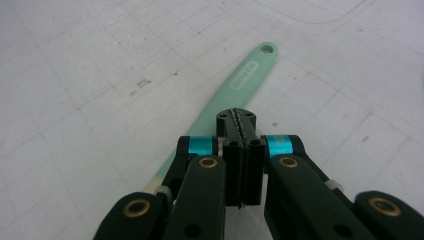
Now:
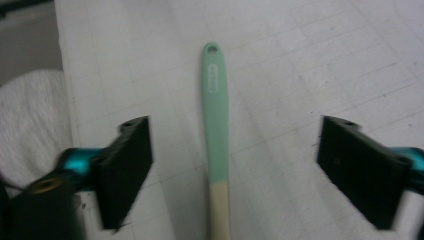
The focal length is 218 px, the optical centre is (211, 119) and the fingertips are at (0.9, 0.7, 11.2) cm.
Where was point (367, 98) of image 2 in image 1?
[183, 39]
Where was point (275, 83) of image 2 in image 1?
[94, 54]
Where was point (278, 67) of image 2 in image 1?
[97, 41]
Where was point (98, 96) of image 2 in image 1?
out of view
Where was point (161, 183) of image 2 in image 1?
out of view
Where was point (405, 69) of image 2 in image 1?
[215, 9]
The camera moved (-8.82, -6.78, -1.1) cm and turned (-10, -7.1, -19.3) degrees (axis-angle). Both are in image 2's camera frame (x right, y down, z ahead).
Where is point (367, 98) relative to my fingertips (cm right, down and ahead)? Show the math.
Match in image 1: (183, 39)
Lens distortion: small
Corrected for the turn = (183, 39) rotated by (10, 7.1, 19.3) degrees = (246, -8)
Disparity in x = 246 - 367 = -121 px
Pixels from centre = 246 - 211 = 35 px
Depth = (focal length · move right - pixels from centre · move ahead) / disparity = (218 · (-8.82) - 35 · (-1.1)) / (-121) = (-1922.76 - (-38.5)) / (-121) = -1884.26 / (-121) = 15.6 cm
Right of the camera = (x - centre x) · depth / focal length = (367 - 211) · 15.6 / 218 = 11.2 cm
Down from the camera = (y - centre y) · depth / focal length = (98 - 119) · 15.6 / 218 = -1.5 cm
Offset = (right, down, depth) - fingertips = (11.2, -1.5, 15.6) - (0.9, 0.7, 11.2) = (10.3, -2.2, 4.4) cm
Between the fingers? no
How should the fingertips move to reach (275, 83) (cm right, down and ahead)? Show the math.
Match in image 1: (94, 54)
Lens distortion: small
Corrected for the turn = (94, 54) rotated by (10, 7.1, 19.3) degrees = (153, -18)
Disparity in x = 153 - 275 = -122 px
Pixels from centre = 153 - 211 = -58 px
Depth = (focal length · move right - pixels from centre · move ahead) / disparity = (218 · (-8.82) - (-58) · (-1.1)) / (-122) = (-1922.76 - 63.8) / (-122) = -1986.56 / (-122) = 16.3 cm
Right of the camera = (x - centre x) · depth / focal length = (275 - 211) · 16.3 / 218 = 4.8 cm
Down from the camera = (y - centre y) · depth / focal length = (83 - 119) · 16.3 / 218 = -2.7 cm
Offset = (right, down, depth) - fingertips = (4.8, -2.7, 16.3) - (0.9, 0.7, 11.2) = (3.9, -3.4, 5.1) cm
Between the fingers? no
